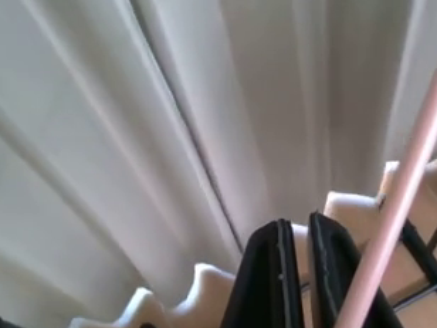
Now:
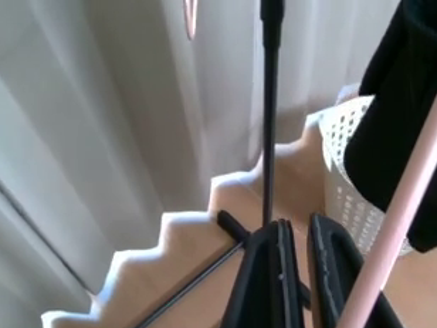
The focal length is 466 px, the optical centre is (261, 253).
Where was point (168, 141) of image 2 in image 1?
[361, 119]
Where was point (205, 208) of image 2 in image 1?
[374, 193]
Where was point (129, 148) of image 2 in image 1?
[323, 122]
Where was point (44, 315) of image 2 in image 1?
[197, 266]
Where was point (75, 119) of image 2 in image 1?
[285, 91]
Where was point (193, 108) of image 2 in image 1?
[400, 90]
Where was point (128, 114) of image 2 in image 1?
[332, 88]
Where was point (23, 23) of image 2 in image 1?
out of view
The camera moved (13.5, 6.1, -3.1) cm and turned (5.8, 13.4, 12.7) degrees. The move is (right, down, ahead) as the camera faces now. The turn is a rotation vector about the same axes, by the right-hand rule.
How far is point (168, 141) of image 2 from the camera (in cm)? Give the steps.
Match in image 1: (361, 119)
Lens distortion: small
With the camera's turn undone = (361, 119) rotated by (-5.8, -13.4, -12.7) degrees = (225, 164)
Shift in x = 225 − 168 = 57 px
Pixels from centre = 225 − 261 = -36 px
Depth = (focal length × move right − pixels from centre × move ahead) ÷ shift = (466 × 13.5 − (-36) × (-3.1)) ÷ 57 = (6291 − 111.6) ÷ 57 = 6179.4 ÷ 57 = 108.4 cm
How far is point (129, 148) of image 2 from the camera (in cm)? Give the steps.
Match in image 1: (323, 122)
Lens distortion: small
With the camera's turn undone = (323, 122) rotated by (-5.8, -13.4, -12.7) degrees = (190, 173)
Shift in x = 190 − 129 = 61 px
Pixels from centre = 190 − 261 = -71 px
Depth = (focal length × move right − pixels from centre × move ahead) ÷ shift = (466 × 13.5 − (-71) × (-3.1)) ÷ 61 = (6291 − 220.1) ÷ 61 = 6070.9 ÷ 61 = 99.5 cm
